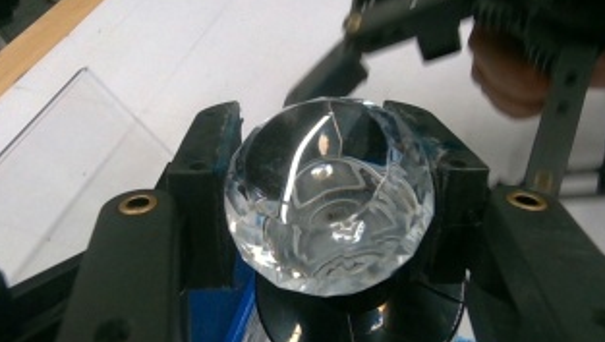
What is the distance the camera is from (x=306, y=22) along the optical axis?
0.382 m

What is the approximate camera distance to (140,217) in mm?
72

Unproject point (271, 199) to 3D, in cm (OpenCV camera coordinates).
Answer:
(-0.6, 0.6, 8.5)

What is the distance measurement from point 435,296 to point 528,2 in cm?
10.7

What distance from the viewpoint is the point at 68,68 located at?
0.381m

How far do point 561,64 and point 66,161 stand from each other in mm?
243

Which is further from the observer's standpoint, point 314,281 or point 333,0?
point 333,0

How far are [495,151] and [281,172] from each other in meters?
0.224

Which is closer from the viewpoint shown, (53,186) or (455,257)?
(455,257)

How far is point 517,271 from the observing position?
0.214 feet

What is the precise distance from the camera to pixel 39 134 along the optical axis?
0.675 ft

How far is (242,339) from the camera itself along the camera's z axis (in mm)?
204

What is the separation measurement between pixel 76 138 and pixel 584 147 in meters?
0.305

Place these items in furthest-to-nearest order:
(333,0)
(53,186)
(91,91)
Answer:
(333,0), (53,186), (91,91)

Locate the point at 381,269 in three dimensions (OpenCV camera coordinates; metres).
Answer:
(0.015, 0.018, 0.078)

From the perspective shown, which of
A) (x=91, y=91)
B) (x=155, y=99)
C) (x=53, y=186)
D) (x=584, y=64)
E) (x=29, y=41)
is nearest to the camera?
(x=584, y=64)

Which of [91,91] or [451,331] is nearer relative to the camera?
[451,331]

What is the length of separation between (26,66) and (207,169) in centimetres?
44.1

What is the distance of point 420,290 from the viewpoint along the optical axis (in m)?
0.094

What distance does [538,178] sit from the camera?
13.3 cm

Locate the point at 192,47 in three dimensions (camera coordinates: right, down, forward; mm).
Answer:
(-101, -113, 380)

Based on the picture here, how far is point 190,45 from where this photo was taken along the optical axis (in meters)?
0.382

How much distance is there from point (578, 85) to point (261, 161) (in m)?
0.108
